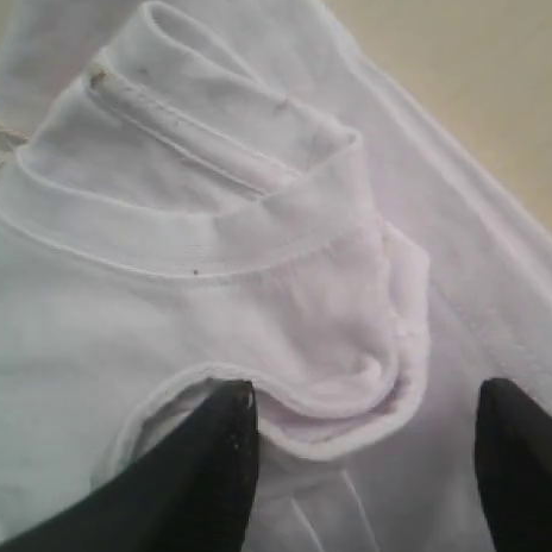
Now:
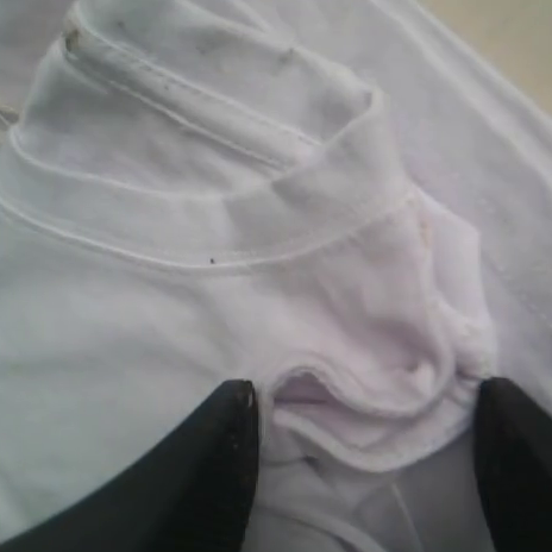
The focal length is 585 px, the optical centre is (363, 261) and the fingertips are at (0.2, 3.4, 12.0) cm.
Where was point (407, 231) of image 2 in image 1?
[372, 242]
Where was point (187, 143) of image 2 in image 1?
[184, 171]
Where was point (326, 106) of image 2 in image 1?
[313, 144]
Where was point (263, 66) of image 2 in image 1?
[262, 111]
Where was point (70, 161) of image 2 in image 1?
[71, 180]
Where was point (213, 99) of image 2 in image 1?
[215, 136]
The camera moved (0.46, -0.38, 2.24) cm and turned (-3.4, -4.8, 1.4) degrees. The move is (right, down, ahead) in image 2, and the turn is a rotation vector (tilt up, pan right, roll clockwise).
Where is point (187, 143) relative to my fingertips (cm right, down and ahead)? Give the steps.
Match in image 1: (184, 171)
Lens distortion: small
With the camera's turn undone = (184, 171) rotated by (3.4, 4.8, -1.4) degrees = (232, 141)
Shift in x = 232 - 187 = 45 px
Pixels from centre = 232 - 363 = -131 px
Depth = (focal length * move right - pixels from centre * move ahead) / shift = (585 * 0.46 - (-131) * 2.24) / 45 = (269.1 - (-293.44)) / 45 = 562.54 / 45 = 12.5 cm
Right of the camera = (x - centre x) * depth / focal length = (187 - 363) * 12.5 / 585 = -3.8 cm
Down from the camera = (y - centre y) * depth / focal length = (143 - 261) * 12.5 / 585 = -2.5 cm
Offset = (right, down, depth) - fingertips = (-3.8, -2.5, 12.5) - (0.2, 3.4, 12.0) = (-4.0, -5.9, 0.5) cm
Between the fingers? no
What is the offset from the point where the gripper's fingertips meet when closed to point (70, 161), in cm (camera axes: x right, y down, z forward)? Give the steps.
Match in image 1: (71, 180)
Lens distortion: small
With the camera's turn undone = (71, 180) rotated by (3.4, 4.8, -1.4) degrees = (125, 154)
Shift in x = 125 - 70 = 55 px
Pixels from centre = 125 - 363 = -238 px
Depth = (focal length * move right - pixels from centre * move ahead) / shift = (585 * 0.46 - (-238) * 2.24) / 55 = (269.1 - (-533.12)) / 55 = 802.22 / 55 = 14.6 cm
Right of the camera = (x - centre x) * depth / focal length = (70 - 363) * 14.6 / 585 = -7.3 cm
Down from the camera = (y - centre y) * depth / focal length = (161 - 261) * 14.6 / 585 = -2.5 cm
Offset = (right, down, depth) - fingertips = (-7.3, -2.5, 14.6) - (0.2, 3.4, 12.0) = (-7.5, -5.9, 2.6) cm
Between the fingers? no
